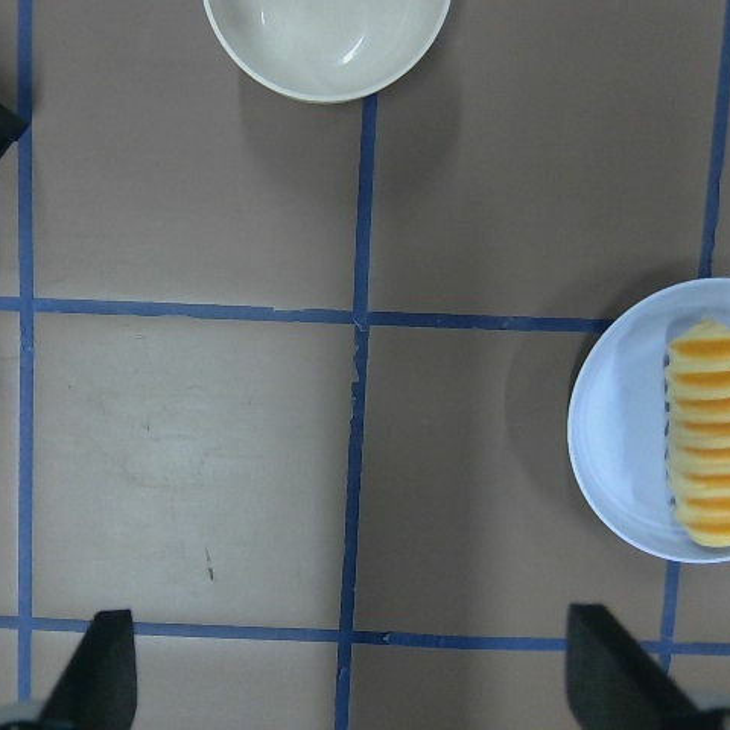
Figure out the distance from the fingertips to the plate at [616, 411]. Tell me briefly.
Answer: My estimate: 414 millimeters.
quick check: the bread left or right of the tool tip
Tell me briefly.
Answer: Going by the photo, right.
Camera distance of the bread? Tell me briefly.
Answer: 468 millimeters from the camera.
